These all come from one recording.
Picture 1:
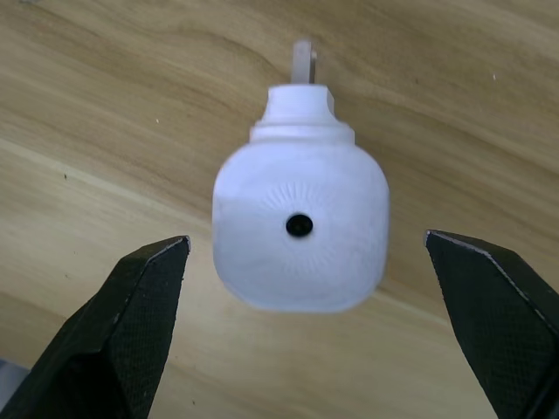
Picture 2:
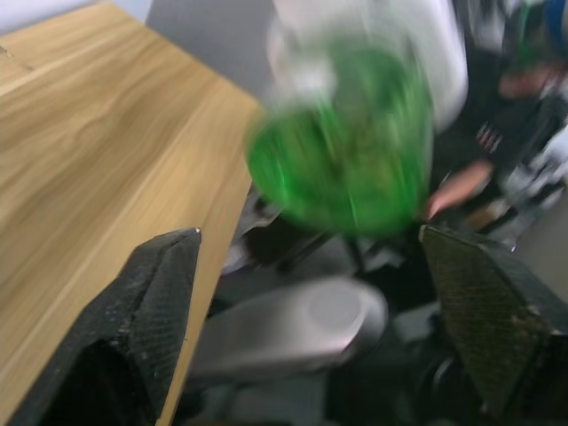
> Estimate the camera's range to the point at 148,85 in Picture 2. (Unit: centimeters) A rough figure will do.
43
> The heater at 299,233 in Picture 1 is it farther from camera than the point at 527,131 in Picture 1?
nope
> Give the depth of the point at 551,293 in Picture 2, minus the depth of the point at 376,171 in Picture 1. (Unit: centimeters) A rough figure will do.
-3
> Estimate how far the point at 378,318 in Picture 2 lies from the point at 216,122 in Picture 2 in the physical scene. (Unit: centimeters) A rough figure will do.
31
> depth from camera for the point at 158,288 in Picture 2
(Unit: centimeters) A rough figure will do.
7
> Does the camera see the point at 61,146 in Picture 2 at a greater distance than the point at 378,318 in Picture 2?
nope
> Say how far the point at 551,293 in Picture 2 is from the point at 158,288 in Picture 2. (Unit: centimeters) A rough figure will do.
8
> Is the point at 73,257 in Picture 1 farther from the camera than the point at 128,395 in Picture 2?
yep
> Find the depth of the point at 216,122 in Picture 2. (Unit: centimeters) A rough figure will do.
46
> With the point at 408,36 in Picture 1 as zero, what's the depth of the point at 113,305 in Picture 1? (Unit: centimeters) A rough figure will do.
-7
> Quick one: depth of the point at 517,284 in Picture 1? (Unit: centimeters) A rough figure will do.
7
